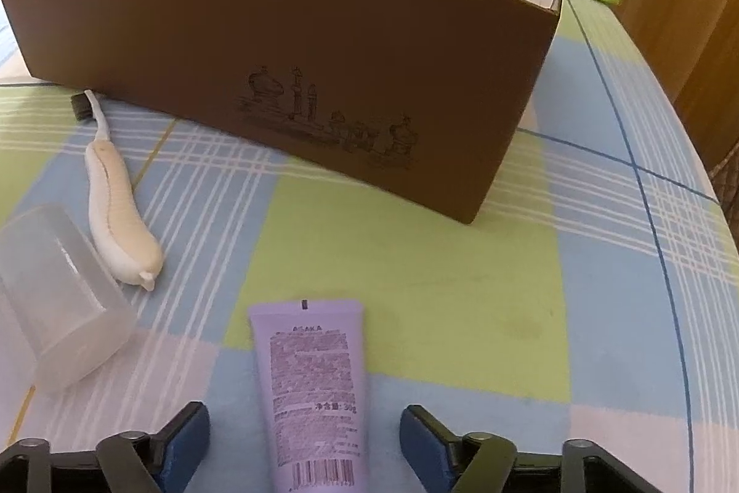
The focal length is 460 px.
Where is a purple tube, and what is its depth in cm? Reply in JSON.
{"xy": [316, 403], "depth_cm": 14.6}
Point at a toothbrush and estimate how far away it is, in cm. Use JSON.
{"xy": [116, 193], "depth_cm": 20.2}
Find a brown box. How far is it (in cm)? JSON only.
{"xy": [282, 63], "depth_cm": 18.1}
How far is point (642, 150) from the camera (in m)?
0.244
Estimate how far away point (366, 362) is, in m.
0.174
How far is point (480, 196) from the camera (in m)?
0.189
